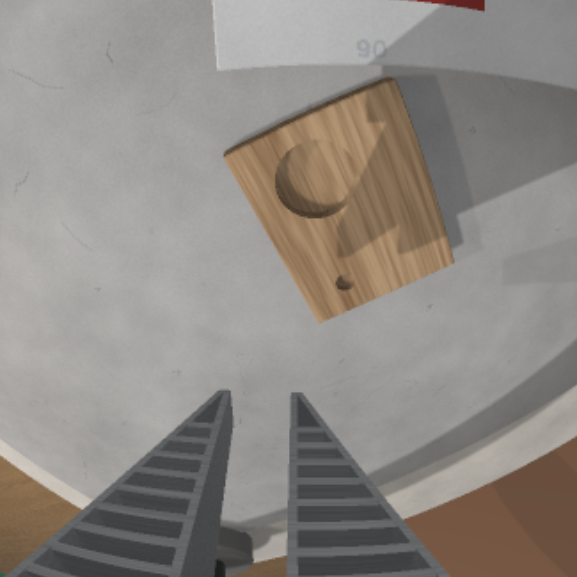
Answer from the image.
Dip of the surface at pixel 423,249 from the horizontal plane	0 deg
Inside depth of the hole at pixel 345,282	3 millimetres
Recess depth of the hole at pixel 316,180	5 millimetres
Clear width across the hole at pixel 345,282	7 millimetres
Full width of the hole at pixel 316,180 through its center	27 millimetres
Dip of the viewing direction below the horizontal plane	57 deg
